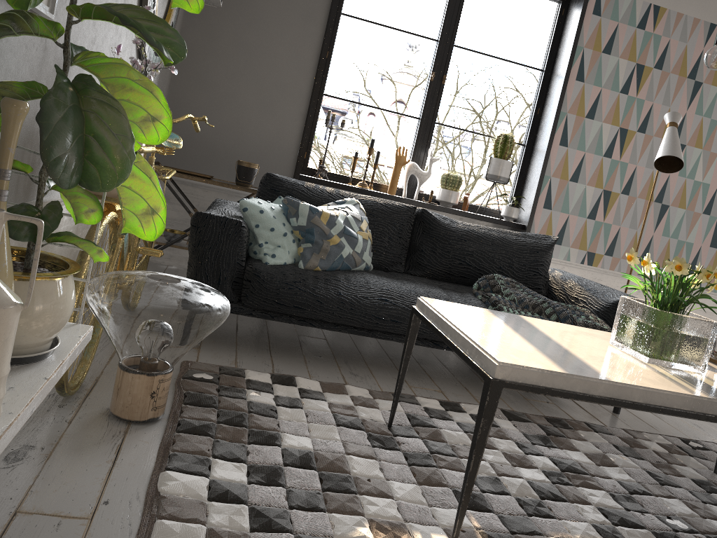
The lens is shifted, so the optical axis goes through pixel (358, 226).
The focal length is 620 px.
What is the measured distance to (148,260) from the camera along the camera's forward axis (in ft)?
10.6

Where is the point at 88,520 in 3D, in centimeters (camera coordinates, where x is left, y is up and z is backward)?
(60, -65, -138)

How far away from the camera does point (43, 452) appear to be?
1.61m

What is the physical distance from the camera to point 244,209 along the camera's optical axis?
2790 mm

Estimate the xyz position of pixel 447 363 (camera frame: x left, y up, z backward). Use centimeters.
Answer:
(-48, -74, -335)

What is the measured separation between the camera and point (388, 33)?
35.1 metres

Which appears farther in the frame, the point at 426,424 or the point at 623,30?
the point at 623,30

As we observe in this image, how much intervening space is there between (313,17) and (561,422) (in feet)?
9.76

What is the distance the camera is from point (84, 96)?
116 cm

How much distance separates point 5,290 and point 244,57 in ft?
11.6

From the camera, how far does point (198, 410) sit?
202 cm

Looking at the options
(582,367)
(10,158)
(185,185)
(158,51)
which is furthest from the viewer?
(185,185)

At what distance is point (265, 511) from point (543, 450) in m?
1.26

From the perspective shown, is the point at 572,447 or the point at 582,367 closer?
the point at 582,367

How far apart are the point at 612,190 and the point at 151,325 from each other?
4.03 meters

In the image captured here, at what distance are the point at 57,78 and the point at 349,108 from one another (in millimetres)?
34736

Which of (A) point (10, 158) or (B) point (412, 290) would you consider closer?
(A) point (10, 158)

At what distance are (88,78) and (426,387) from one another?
2136mm

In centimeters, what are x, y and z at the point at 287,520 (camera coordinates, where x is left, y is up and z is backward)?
(17, -72, -152)

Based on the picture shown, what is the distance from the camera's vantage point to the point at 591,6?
457cm

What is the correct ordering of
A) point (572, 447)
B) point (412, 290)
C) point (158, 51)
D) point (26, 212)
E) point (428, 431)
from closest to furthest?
point (26, 212) < point (158, 51) < point (428, 431) < point (572, 447) < point (412, 290)

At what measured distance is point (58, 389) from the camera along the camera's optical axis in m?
1.79

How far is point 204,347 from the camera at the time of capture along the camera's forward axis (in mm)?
2706
